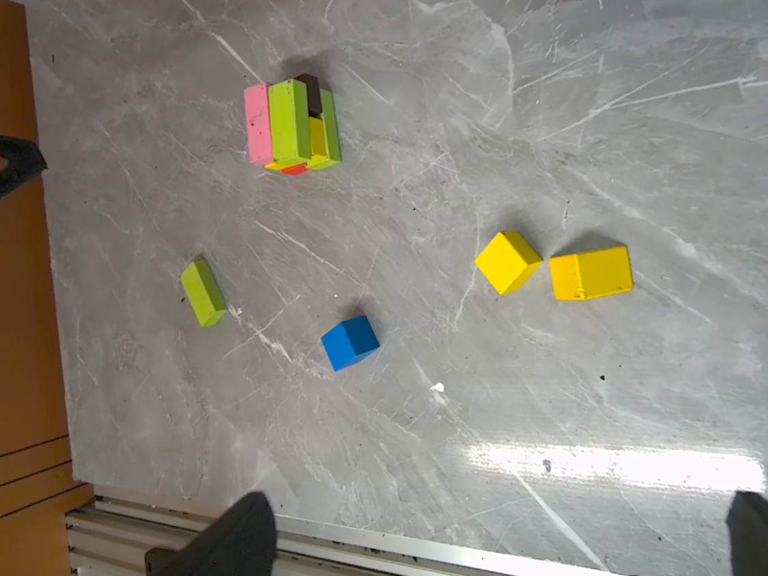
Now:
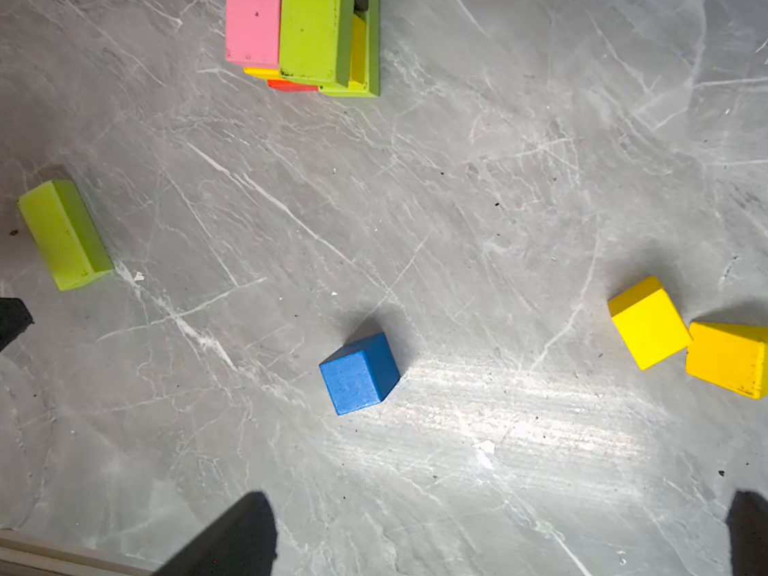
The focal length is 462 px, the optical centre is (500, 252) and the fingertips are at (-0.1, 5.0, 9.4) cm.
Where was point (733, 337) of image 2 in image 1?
[567, 258]
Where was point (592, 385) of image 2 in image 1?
[496, 324]
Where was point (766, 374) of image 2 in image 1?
[586, 279]
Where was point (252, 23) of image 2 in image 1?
[259, 139]
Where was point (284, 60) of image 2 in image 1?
[275, 154]
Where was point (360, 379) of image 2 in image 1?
[343, 342]
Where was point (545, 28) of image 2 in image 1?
[421, 88]
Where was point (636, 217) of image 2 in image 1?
[498, 192]
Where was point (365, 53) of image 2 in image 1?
[323, 138]
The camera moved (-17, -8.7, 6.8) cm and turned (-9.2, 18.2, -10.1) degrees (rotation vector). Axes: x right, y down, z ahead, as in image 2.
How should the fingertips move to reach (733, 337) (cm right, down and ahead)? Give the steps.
Match in image 1: (567, 258)
Lens distortion: small
With the camera's turn undone = (567, 258) rotated by (9.2, -18.2, 10.1) degrees = (424, 182)
Shift in x = 424 - 733 = -309 px
Pixels from centre = 424 - 500 = -76 px
Depth = (focal length × move right - pixels from centre × move ahead) / shift = (462 × (-17) - (-76) × 6.8) / (-309) = (-7854 - (-516.8)) / (-309) = -7337.2 / (-309) = 23.7 cm
Right of the camera ≈ 12.0 cm
Down from the camera ≈ 4.1 cm
From the fingertips = (right, down, depth) - fingertips = (12.0, 4.1, 23.7) - (-0.1, 5.0, 9.4) = (12.1, -0.9, 14.3) cm
Between the fingers? no
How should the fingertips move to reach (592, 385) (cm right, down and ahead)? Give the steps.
Match in image 1: (496, 324)
Lens distortion: small
With the camera's turn undone = (496, 324) rotated by (9.2, -18.2, 10.1) degrees = (338, 236)
Shift in x = 338 - 592 = -254 px
Pixels from centre = 338 - 500 = -162 px
Depth = (focal length × move right - pixels from centre × move ahead) / shift = (462 × (-17) - (-162) × 6.8) / (-254) = (-7854 - (-1101.6)) / (-254) = -6752.4 / (-254) = 26.6 cm
Right of the camera ≈ 5.3 cm
Down from the camera ≈ 7.2 cm
From the fingertips = (right, down, depth) - fingertips = (5.3, 7.2, 26.6) - (-0.1, 5.0, 9.4) = (5.4, 2.2, 17.2) cm
Between the fingers? no
